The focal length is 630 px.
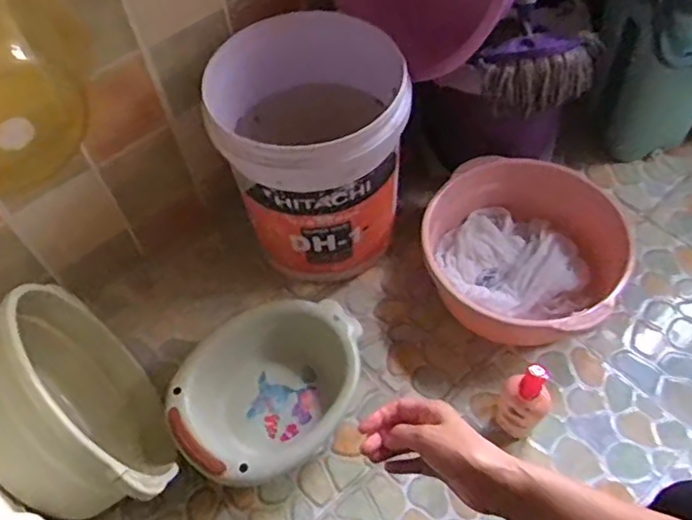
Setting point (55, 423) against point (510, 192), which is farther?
point (510, 192)

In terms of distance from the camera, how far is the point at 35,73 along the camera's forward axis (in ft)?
2.56

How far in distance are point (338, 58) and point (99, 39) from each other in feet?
1.20

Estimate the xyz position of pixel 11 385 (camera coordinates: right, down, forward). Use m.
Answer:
(-0.382, 0.144, 0.717)

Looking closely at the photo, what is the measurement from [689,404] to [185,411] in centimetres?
78.9

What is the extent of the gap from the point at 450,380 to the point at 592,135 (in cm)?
54.6

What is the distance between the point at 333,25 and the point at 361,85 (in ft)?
0.35

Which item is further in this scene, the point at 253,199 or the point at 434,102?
the point at 434,102

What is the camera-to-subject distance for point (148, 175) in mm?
1074

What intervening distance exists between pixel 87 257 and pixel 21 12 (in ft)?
1.45

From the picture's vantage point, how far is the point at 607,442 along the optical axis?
3.162ft

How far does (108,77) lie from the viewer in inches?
36.57

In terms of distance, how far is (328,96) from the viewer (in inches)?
40.57

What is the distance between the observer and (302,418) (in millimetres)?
1001

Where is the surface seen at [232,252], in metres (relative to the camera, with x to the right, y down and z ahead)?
(-0.209, -0.014, 1.160)

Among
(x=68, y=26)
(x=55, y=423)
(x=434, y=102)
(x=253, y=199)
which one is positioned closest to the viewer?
(x=55, y=423)

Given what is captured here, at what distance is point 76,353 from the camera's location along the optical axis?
97.9 centimetres

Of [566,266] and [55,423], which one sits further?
[566,266]

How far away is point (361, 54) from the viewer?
1.00m

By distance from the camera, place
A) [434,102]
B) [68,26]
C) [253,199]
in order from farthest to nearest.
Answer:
[434,102]
[253,199]
[68,26]

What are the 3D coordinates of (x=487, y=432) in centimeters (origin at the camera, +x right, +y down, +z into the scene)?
(22.3, 27.0, 98.6)

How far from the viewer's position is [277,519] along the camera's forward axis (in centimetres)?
91.7

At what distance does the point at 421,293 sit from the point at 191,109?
501 millimetres
